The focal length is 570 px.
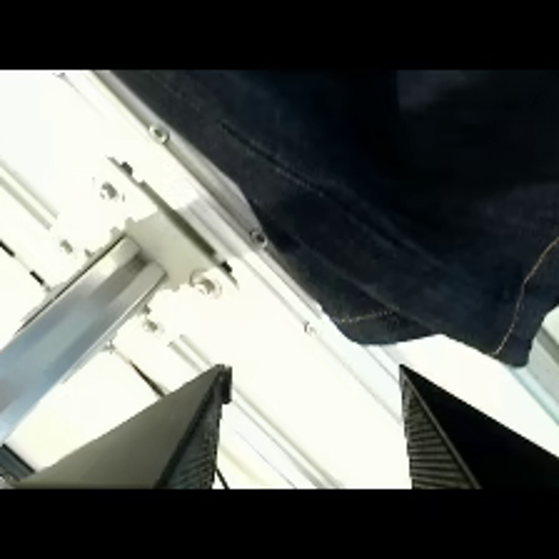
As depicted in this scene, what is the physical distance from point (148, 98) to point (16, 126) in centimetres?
9.3

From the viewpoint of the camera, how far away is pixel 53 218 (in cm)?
34.6

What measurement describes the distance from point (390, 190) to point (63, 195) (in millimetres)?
187

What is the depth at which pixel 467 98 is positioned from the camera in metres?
0.209

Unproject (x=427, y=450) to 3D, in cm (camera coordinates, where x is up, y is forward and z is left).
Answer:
(-3.3, 13.7, -4.4)

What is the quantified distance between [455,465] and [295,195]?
16.2cm

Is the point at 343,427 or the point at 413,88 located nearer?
the point at 413,88

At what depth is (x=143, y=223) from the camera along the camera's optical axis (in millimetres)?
314

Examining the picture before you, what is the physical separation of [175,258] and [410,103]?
0.152 m

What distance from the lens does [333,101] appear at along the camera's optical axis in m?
0.226

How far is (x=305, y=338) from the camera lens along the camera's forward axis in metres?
0.321

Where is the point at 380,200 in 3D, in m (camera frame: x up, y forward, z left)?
(0.047, 0.245, -0.059)

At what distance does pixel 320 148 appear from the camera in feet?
0.783

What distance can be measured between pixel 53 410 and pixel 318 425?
0.895 feet

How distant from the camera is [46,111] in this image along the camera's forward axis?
292 mm

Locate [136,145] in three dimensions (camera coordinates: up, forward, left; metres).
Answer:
(0.081, 0.281, 0.052)

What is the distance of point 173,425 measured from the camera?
4.86 inches

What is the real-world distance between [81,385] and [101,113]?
10.15 inches

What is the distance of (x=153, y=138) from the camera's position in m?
0.273

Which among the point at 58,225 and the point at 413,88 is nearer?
the point at 413,88

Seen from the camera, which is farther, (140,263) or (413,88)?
(140,263)
